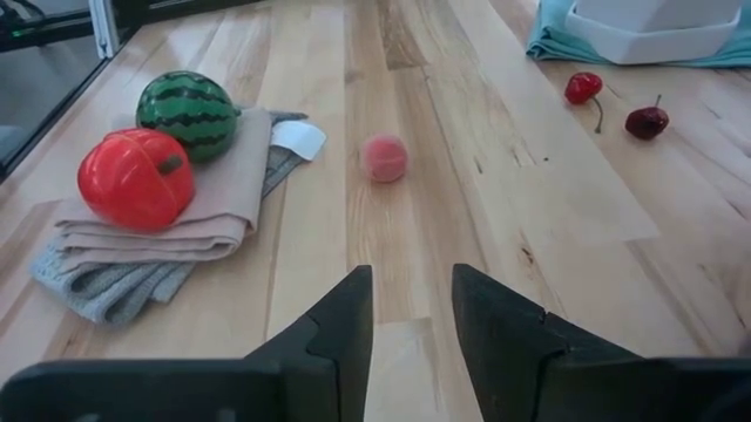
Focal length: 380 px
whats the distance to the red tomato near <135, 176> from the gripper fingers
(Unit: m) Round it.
The fingertips are 0.17 m from the red tomato near <135, 176>.
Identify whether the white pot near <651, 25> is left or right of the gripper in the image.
Right.
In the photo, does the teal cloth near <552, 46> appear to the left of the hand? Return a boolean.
false
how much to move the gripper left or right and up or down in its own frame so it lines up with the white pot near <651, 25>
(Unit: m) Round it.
To center the white pot near <651, 25> on the tool axis, the gripper moves 0.20 m right and 0.09 m up.
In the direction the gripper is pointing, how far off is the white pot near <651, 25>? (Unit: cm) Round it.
22 cm forward.
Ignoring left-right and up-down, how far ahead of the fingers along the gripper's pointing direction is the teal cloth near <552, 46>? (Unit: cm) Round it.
It's 27 cm.
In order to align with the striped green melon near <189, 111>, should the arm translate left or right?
Confirmed: left.
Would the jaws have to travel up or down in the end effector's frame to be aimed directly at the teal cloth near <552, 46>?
In the tool frame, the vertical direction toward the teal cloth near <552, 46> is up.
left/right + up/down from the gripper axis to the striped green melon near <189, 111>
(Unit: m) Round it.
In the gripper's frame, pointing the fingers straight at the striped green melon near <189, 111> calls for a shift of 0.13 m left and 0.03 m up.
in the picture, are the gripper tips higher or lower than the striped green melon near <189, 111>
The gripper tips are lower in the picture.
